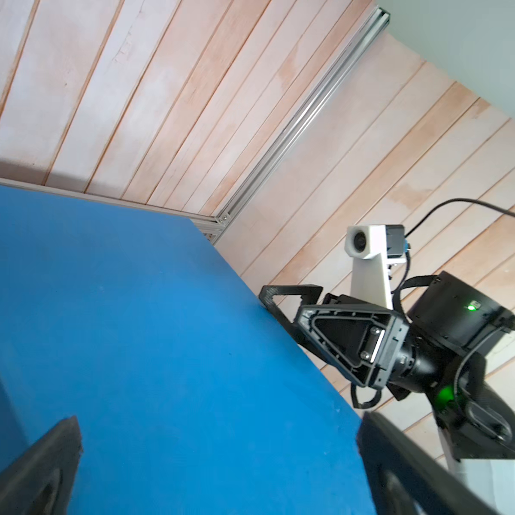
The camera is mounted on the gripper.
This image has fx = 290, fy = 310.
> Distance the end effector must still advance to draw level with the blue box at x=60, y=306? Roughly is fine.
Around 62 mm.
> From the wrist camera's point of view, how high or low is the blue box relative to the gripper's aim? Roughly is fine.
Up by 2 mm.
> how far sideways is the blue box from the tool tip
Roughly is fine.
Left by 83 mm.
